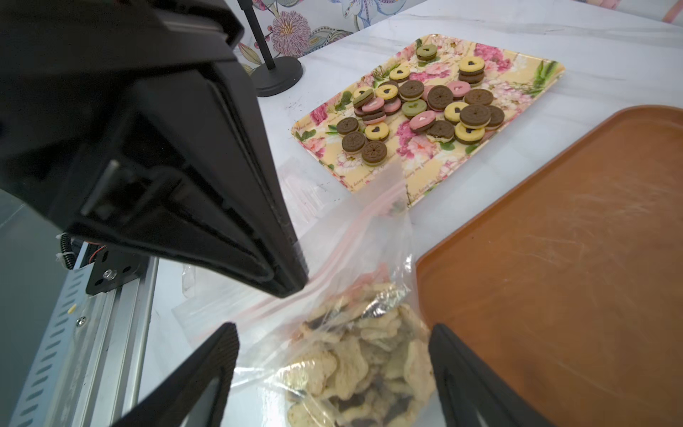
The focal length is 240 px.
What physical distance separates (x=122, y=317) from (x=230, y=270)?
262mm

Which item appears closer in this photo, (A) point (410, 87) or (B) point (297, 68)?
(A) point (410, 87)

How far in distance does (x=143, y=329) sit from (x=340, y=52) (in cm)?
50.8

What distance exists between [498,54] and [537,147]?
166 mm

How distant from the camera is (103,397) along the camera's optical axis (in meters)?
0.212

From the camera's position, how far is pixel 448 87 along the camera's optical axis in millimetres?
320

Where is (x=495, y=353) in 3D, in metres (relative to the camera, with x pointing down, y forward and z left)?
(0.095, 0.162, -0.110)

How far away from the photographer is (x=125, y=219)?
0.073m

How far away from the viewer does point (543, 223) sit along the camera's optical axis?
20.1 centimetres

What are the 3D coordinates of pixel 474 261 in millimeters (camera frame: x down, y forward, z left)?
(44, 198, -117)

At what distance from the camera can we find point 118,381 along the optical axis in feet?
0.712

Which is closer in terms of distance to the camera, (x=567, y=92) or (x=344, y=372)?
(x=344, y=372)

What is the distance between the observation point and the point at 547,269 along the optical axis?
0.182m

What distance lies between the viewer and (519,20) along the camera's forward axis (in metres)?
0.388

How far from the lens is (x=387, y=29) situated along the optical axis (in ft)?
1.585

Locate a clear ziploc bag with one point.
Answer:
(355, 295)

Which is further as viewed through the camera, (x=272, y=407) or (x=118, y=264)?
(x=118, y=264)

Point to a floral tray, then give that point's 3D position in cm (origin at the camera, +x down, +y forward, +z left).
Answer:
(517, 73), at (-16.0, 31.3, -24.3)

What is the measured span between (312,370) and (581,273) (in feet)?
0.665
